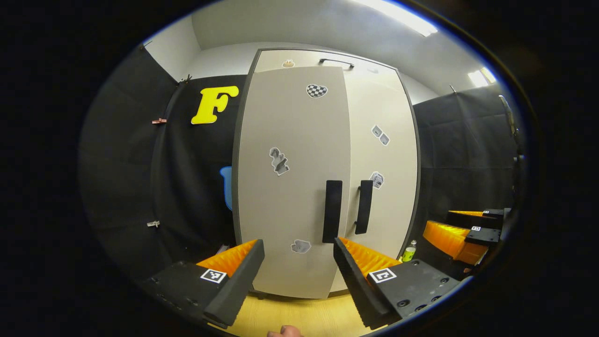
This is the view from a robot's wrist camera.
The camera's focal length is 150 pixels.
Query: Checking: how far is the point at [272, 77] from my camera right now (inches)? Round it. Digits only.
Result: 13
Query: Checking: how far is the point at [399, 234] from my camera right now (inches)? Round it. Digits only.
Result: 13
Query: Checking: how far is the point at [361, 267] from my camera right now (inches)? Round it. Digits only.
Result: 3
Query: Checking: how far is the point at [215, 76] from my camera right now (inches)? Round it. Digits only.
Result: 31
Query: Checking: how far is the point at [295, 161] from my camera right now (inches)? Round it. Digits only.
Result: 12
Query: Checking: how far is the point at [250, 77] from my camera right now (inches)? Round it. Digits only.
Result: 14
